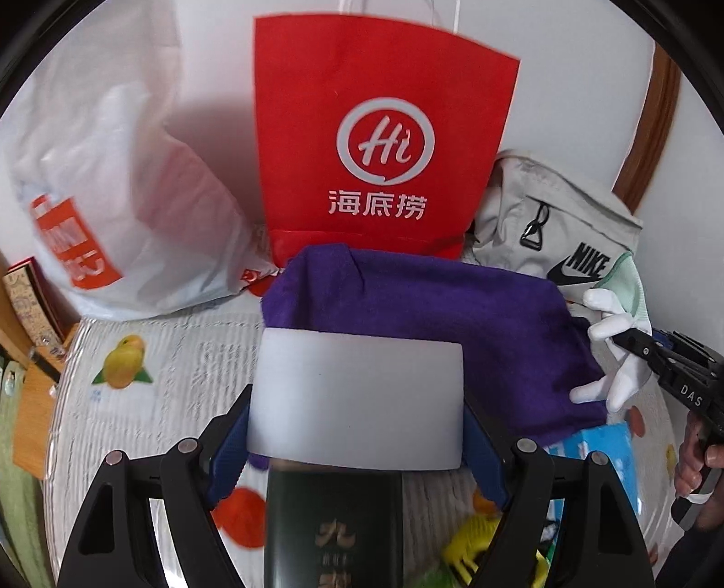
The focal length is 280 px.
Q1. What is the distance between the camera and the surface at [399, 396]? In metres, please. Reply in plain English.
A1. The camera sees the surface at [399, 396] at a depth of 0.096 m.

Q2. Q: distance between the surface at [399, 396] and the surface at [565, 424]? In metres, please. Reply in plain English.
A2. The distance from the surface at [399, 396] to the surface at [565, 424] is 0.240 m.

Q3. how far between the surface at [117, 305] and the surface at [298, 188]
In metres, please. Reply in plain English.
A3. The real-world distance between the surface at [117, 305] and the surface at [298, 188] is approximately 0.221 m.

Q4. What distance separates the surface at [298, 188] from the camera? In metres, please. Reply in plain English.
A4. Along the camera's viewing axis, the surface at [298, 188] is 0.250 m out.

